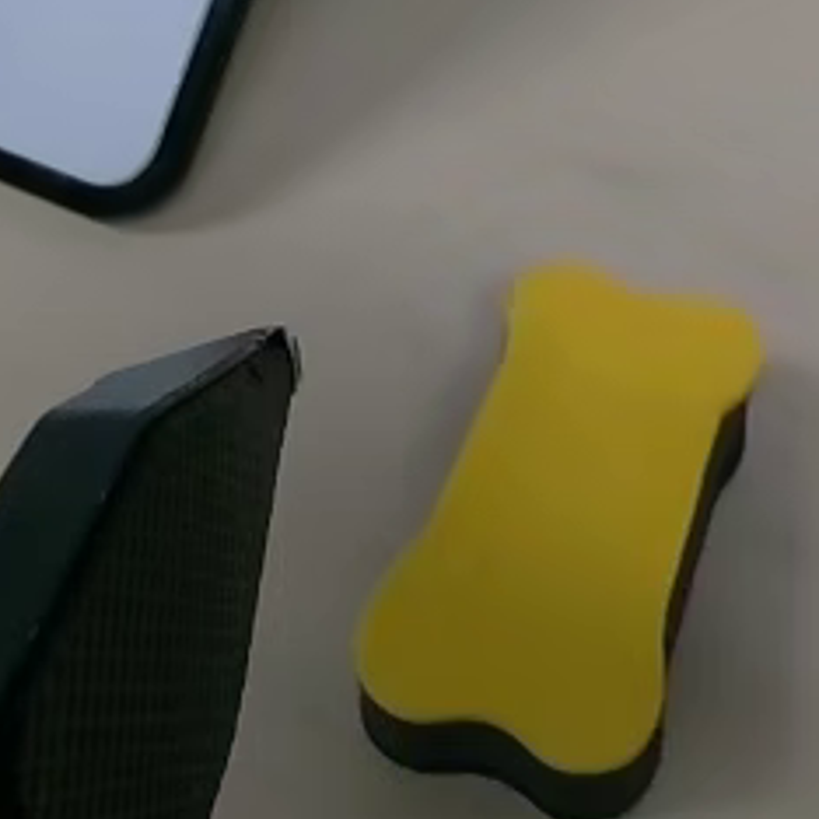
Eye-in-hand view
How wide is the oblong yellow foam eraser, so I know how far to open the claw? 0.032 m
How long is the oblong yellow foam eraser in reality? 0.067 m
